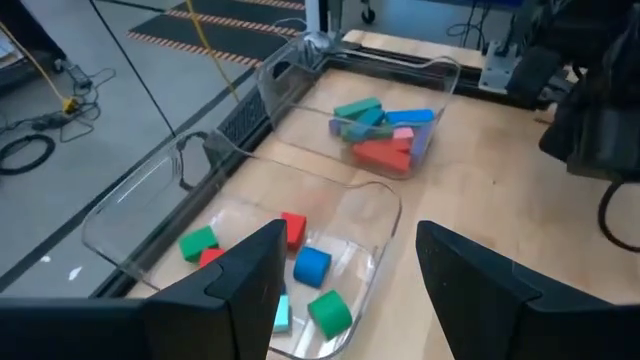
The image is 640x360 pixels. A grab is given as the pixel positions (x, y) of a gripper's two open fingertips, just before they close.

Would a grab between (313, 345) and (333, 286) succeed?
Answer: Yes

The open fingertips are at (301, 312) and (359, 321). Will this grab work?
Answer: Yes

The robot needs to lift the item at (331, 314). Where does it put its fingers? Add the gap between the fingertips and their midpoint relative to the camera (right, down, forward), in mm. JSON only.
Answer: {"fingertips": [[306, 332], [353, 302]], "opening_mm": 54, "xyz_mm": [8, 130, 313]}

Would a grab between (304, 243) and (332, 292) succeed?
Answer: No

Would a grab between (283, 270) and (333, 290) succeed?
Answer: No

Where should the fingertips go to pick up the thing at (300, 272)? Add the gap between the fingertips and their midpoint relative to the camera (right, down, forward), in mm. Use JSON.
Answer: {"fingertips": [[289, 261], [336, 277]], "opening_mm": 54, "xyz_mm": [-11, 92, 348]}

